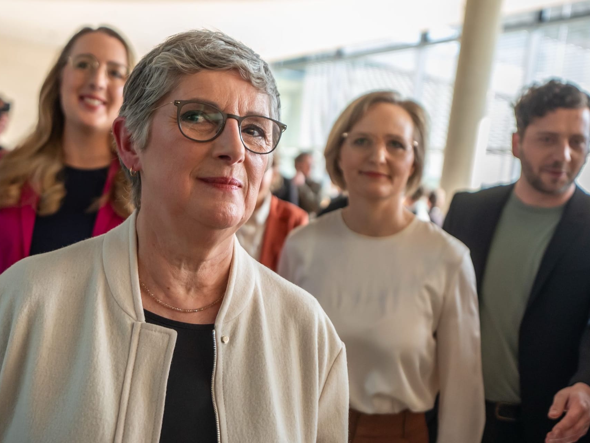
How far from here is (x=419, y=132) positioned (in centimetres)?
227

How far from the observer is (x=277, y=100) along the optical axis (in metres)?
1.44

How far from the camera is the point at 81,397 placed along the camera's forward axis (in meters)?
1.19

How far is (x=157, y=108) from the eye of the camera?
4.28 ft

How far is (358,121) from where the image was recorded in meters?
2.25

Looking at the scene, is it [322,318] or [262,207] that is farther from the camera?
[262,207]

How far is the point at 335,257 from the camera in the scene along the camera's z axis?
7.15ft

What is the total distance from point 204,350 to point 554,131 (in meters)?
1.63

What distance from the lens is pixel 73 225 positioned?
2.00 m

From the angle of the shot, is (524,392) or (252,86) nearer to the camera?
(252,86)

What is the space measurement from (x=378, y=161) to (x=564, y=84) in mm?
837

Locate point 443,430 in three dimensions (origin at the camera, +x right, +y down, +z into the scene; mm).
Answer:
(503, 706, 2029)

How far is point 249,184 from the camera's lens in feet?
4.45

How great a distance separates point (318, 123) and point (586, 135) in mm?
11680

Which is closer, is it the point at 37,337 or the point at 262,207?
the point at 37,337

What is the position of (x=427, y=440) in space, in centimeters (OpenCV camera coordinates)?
(45, 74, 203)

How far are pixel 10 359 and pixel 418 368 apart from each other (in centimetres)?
127

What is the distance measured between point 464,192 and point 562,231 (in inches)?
18.1

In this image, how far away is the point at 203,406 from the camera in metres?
1.29

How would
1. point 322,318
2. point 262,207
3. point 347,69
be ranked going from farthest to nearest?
1. point 347,69
2. point 262,207
3. point 322,318

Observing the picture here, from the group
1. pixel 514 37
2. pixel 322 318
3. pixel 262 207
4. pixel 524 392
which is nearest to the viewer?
pixel 322 318

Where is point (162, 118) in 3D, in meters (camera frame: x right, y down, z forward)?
(-0.28, -0.22, 1.29)

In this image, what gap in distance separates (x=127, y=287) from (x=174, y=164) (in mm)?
286
